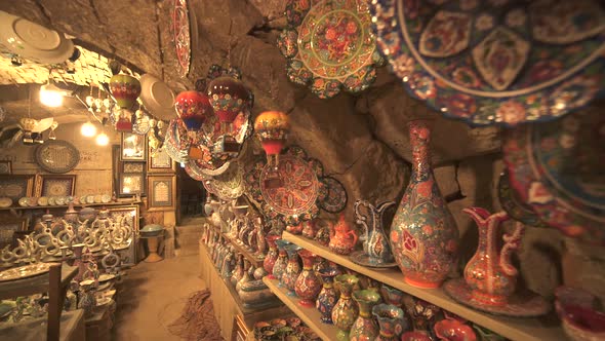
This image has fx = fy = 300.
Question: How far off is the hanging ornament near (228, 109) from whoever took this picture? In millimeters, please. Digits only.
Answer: 954

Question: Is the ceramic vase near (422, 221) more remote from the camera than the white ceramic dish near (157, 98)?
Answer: no

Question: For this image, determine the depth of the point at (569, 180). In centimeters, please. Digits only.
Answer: 41.2

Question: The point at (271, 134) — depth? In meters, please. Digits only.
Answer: 0.889

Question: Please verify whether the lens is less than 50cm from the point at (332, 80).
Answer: no

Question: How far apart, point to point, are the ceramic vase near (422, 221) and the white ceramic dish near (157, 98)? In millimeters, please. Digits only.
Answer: 1587

